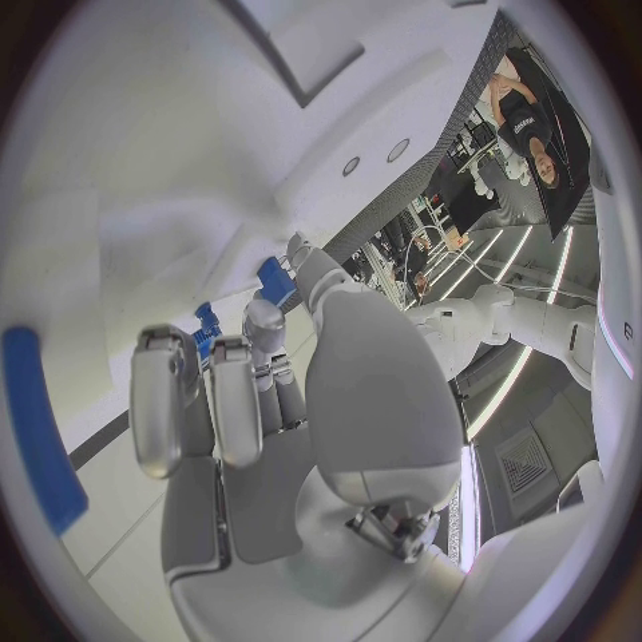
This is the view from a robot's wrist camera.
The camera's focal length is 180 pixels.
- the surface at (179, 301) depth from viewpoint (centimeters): 9
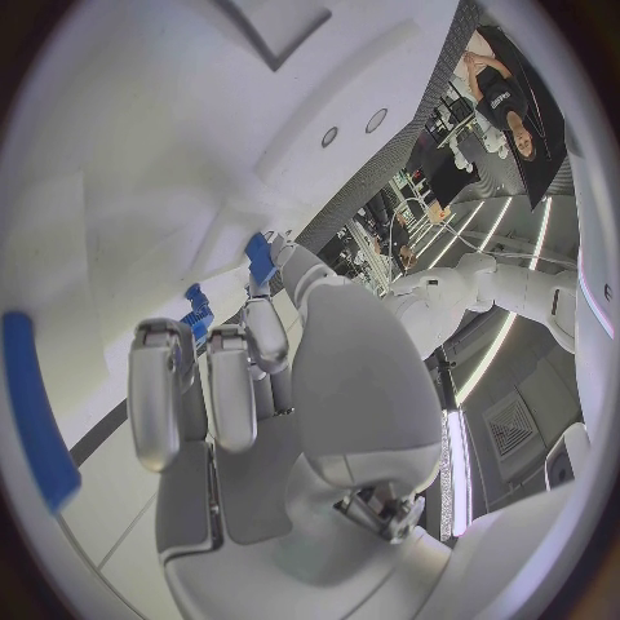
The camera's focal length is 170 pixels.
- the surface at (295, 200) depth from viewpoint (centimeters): 13
